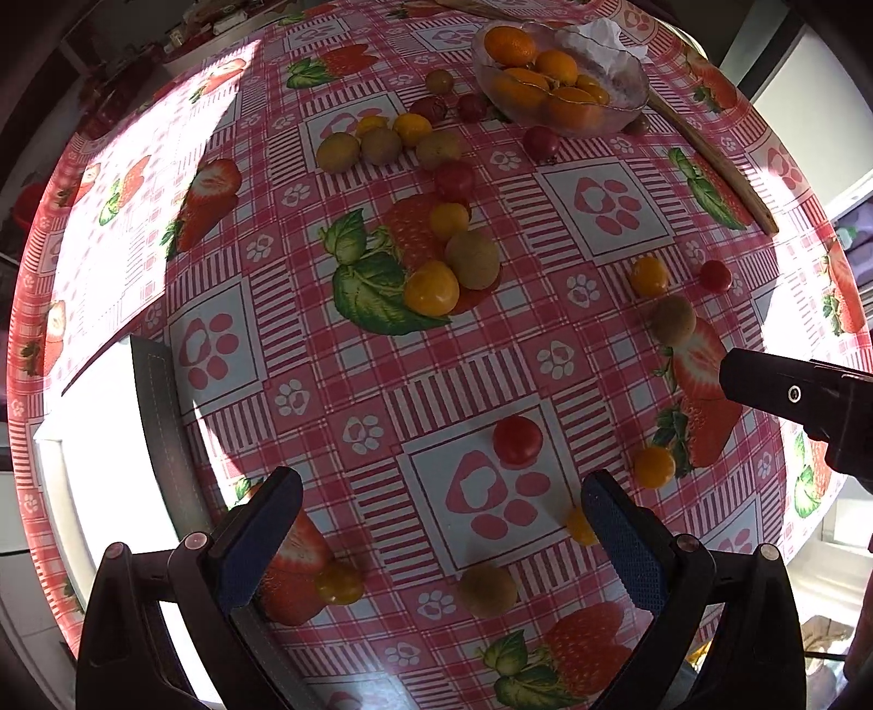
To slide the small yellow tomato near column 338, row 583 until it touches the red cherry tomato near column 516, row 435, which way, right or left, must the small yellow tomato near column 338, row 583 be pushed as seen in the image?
right
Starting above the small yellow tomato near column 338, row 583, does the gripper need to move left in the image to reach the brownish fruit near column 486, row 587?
no
